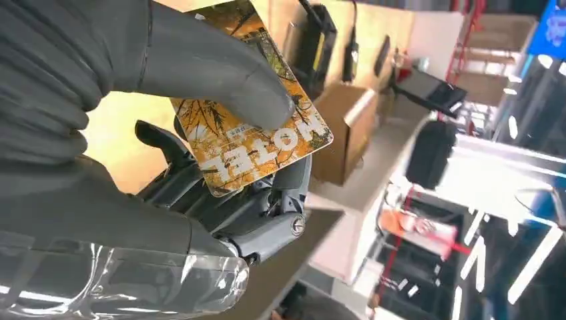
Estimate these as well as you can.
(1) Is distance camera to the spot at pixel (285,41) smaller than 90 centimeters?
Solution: Yes
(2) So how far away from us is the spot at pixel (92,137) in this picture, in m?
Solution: 0.333 meters or so.
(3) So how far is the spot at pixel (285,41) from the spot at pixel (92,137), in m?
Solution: 0.408 meters or so.
